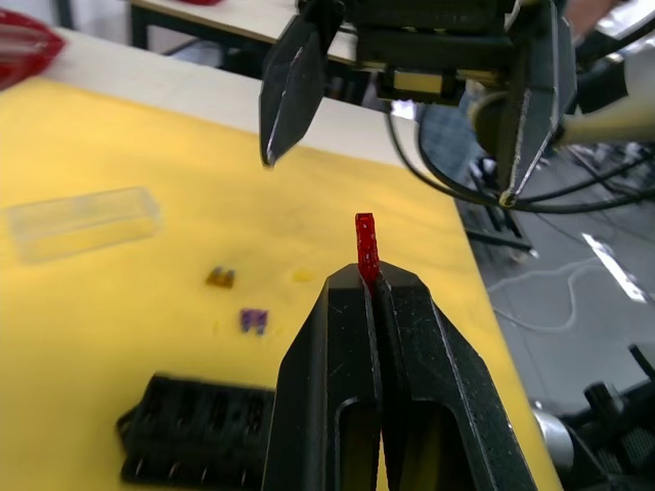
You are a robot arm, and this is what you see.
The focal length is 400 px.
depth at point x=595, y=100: 27.4 centimeters.
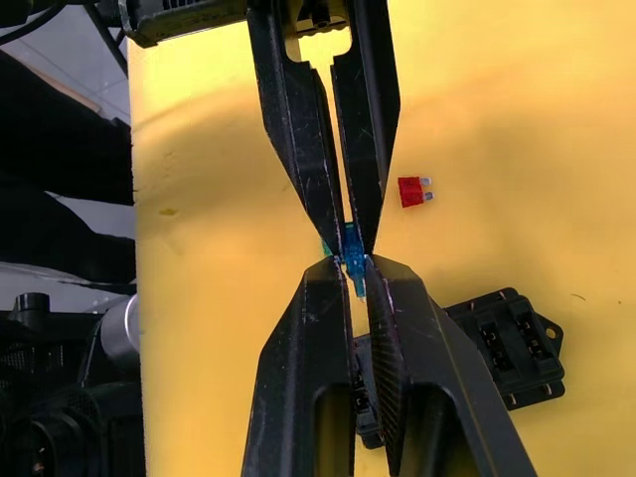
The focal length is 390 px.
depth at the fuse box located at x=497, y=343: 16.9 centimeters.
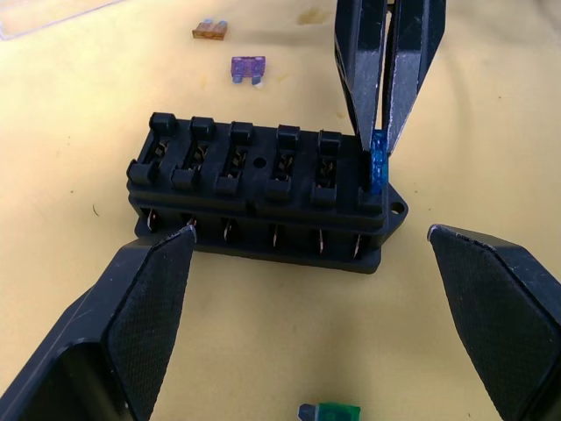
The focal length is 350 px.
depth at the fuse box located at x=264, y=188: 12.3 centimeters.
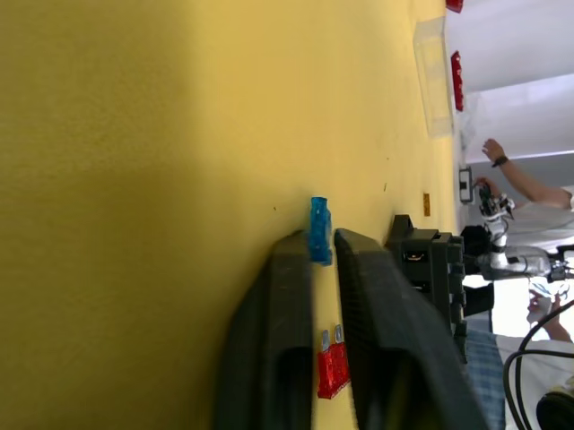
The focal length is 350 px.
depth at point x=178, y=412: 6.3 centimeters.
